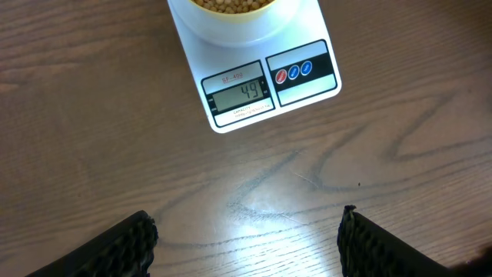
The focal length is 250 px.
The gap from the gripper tips to the white scale located at column 264, row 68 is around 20.4 centimeters.
Taken left-right from the claw, the display located at column 244, row 93 is located 0.3 centimeters left.
